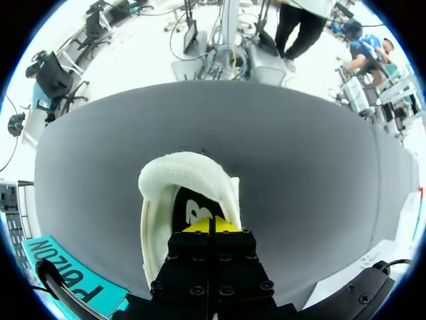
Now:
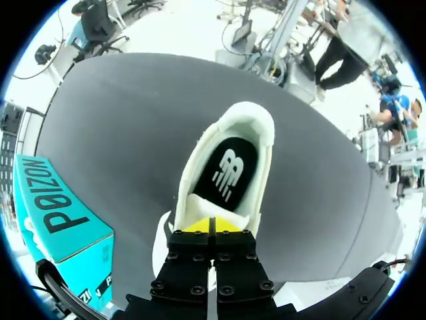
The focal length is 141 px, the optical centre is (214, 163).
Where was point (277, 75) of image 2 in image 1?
[240, 63]
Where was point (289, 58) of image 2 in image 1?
[245, 43]
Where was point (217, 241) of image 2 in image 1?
on the gripper
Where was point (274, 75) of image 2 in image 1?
[237, 65]
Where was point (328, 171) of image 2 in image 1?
[331, 157]
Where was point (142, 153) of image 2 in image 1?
[118, 218]
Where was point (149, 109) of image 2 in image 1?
[107, 168]
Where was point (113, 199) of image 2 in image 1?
[114, 264]
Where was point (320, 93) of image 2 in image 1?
[289, 65]
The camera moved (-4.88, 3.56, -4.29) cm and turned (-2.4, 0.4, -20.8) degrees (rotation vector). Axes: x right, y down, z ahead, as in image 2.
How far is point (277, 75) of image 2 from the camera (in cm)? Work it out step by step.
Same point in image 1: (240, 63)
Lens distortion: too large to triangulate
Depth by eye ≈ 82.3 cm
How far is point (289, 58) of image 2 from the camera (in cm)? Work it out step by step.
Same point in image 1: (245, 43)
Lens distortion: too large to triangulate
Depth by eye ≈ 75.8 cm
